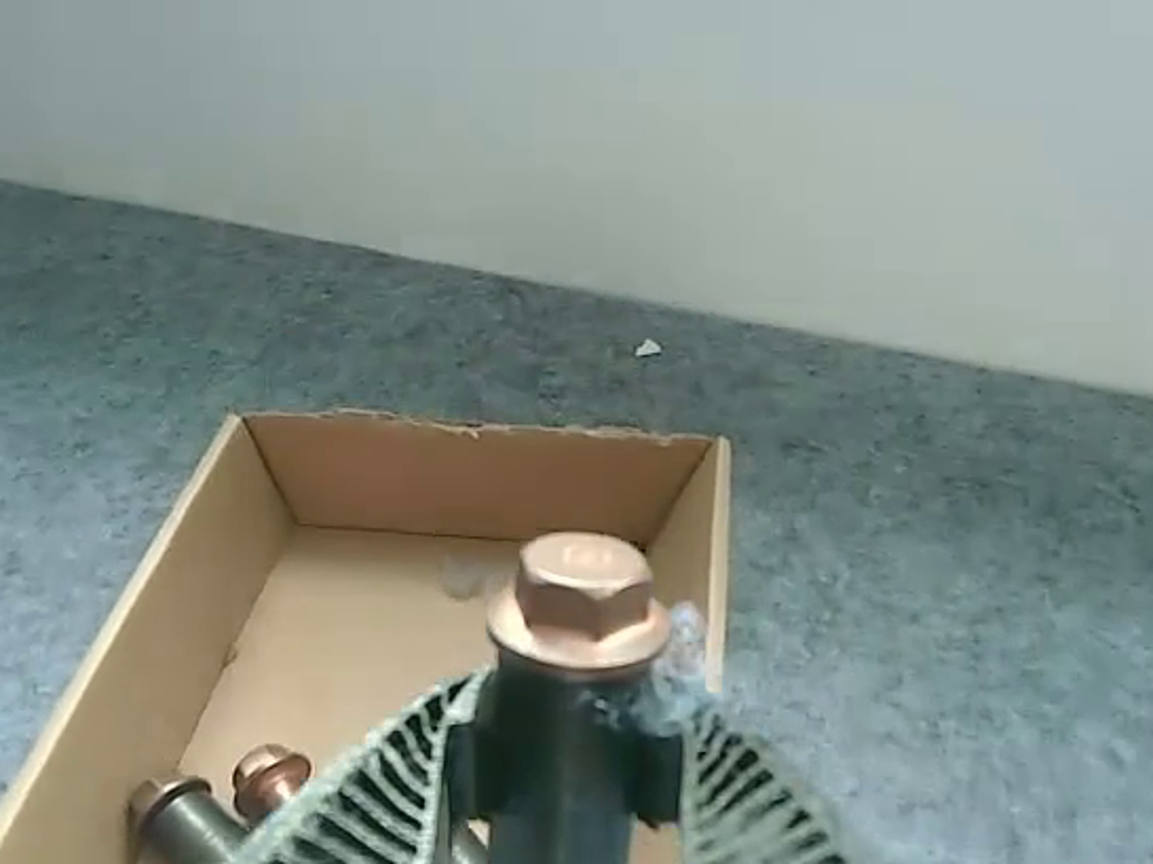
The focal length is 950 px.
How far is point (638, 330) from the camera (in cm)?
40.8
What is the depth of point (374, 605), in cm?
30.2
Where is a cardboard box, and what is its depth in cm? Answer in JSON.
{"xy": [288, 611], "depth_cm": 30.2}
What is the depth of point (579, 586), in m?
0.103
